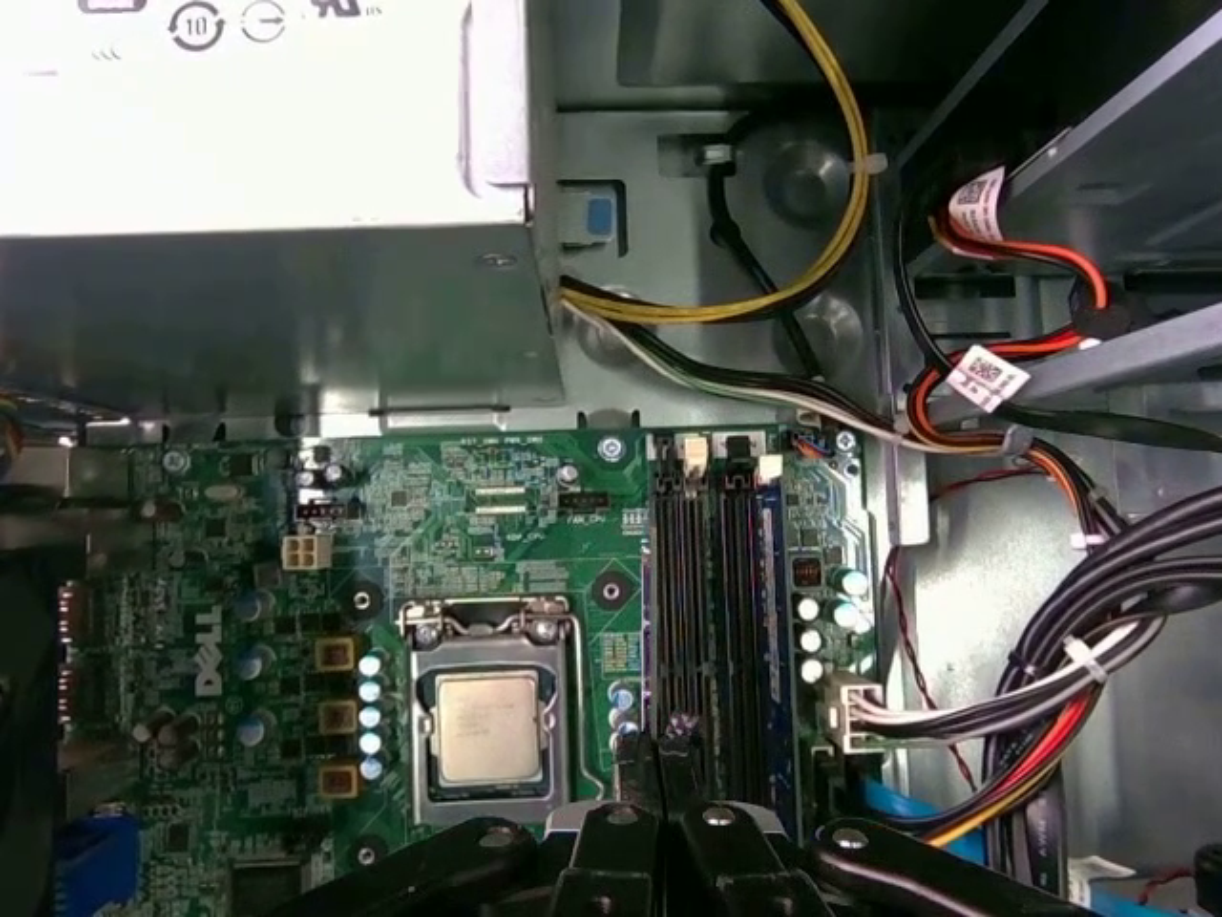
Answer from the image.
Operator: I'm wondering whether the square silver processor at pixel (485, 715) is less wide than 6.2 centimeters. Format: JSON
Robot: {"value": true}
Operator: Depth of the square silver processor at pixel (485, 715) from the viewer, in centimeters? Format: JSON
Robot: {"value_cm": 22.0}
